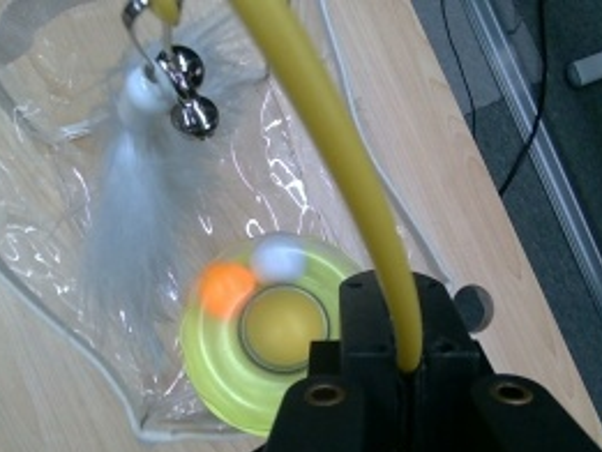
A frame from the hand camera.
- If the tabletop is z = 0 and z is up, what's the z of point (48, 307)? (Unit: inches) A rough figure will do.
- 0 inches
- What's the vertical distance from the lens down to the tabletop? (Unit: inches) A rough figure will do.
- 18 inches
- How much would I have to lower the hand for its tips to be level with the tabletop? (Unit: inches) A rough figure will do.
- 14 inches
